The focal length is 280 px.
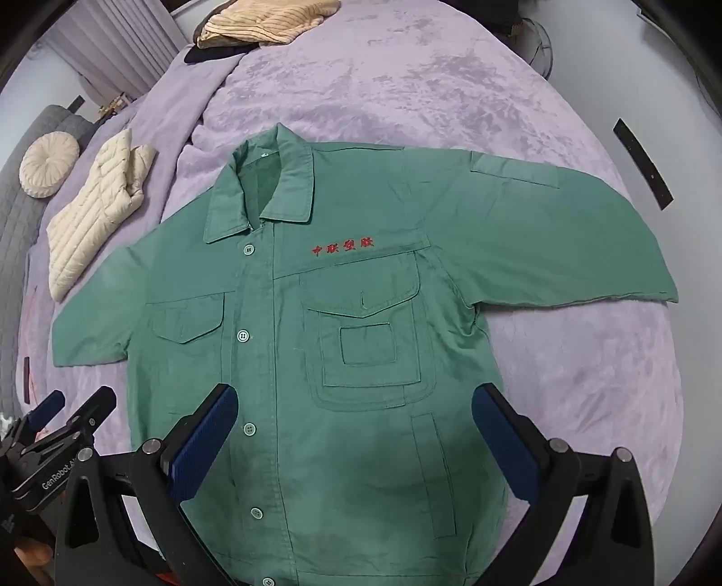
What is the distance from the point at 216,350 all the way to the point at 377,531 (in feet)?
0.946

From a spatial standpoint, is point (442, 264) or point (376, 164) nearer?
point (442, 264)

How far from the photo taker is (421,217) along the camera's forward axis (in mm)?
308

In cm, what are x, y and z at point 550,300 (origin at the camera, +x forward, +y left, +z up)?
(24.1, -20.9, 0.8)

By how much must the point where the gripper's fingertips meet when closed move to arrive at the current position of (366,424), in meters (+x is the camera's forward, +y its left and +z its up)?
(0.135, -0.012, -0.082)

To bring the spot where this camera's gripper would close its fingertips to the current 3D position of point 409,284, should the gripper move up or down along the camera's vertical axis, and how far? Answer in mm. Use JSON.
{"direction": "up", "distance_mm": 62}

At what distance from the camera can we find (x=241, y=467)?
0.876 feet

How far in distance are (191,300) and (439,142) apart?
419 millimetres

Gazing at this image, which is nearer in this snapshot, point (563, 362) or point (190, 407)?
point (563, 362)

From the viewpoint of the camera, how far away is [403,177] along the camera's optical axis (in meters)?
0.320

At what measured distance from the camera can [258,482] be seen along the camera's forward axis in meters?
0.257

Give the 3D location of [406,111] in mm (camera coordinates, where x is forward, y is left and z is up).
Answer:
(358, -85, 314)

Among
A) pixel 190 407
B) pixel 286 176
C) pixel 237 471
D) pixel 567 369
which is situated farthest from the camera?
pixel 286 176

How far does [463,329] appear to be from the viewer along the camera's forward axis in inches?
10.42

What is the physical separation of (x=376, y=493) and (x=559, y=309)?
27.5 cm

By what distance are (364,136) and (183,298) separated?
13.95 inches

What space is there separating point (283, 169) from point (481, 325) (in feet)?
1.108

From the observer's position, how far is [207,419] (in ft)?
0.281

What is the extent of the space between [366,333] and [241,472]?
0.222 m

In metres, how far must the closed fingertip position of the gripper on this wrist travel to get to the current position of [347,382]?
0.161

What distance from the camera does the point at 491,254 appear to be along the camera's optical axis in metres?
0.274

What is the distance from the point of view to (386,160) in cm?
32.6

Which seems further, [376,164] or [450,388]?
[376,164]

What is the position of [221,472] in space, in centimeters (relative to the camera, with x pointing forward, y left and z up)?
(27.0, 16.2, -20.2)

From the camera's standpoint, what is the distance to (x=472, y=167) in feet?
0.983

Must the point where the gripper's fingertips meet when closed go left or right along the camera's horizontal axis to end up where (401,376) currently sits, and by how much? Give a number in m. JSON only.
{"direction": "right", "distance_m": 0.048}

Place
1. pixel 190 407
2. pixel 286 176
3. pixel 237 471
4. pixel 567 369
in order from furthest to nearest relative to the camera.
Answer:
pixel 286 176 → pixel 190 407 → pixel 237 471 → pixel 567 369
